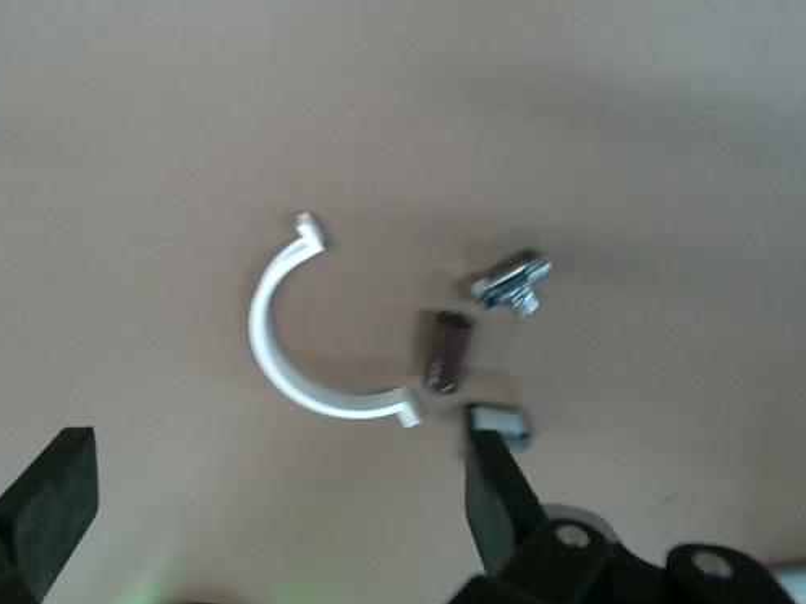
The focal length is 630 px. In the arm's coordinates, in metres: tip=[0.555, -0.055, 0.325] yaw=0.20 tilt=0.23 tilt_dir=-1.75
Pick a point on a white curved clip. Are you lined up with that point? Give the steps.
White curved clip: at (292, 382)
Where the gripper would land: (343, 179)
Gap right in the picture ≈ -0.045 m
Gap up in the picture ≈ -0.171 m
Picture right, in the arm's axes = (cos(yaw), sin(yaw)) = (cos(0.20), sin(0.20)) = (0.980, 0.199)
Picture up, in the arm's axes = (-sin(yaw), cos(yaw)) = (-0.199, 0.980)
Move = gap right · picture right + gap up · picture up = -0.045 · (0.980, 0.199) + (-0.171) · (-0.199, 0.980) = (-0.010, -0.177) m
Target = tip + move = (0.555, -0.055) + (-0.010, -0.177) = (0.545, -0.232) m
Length of the move = √((-0.010)² + (-0.177)²) = 0.177 m
Lined up (within 0.02 m)? 0.177 ≥ 0.02, so no
